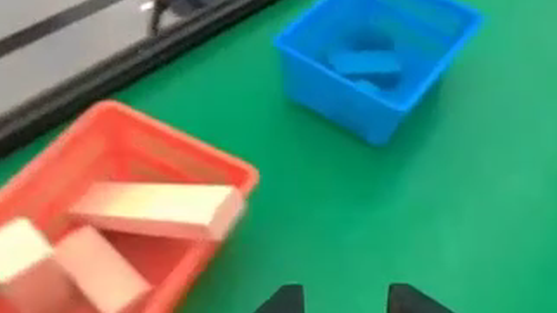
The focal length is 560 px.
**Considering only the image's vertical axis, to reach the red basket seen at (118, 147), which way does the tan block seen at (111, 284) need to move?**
up

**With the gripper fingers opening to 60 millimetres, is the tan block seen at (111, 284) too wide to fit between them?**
no

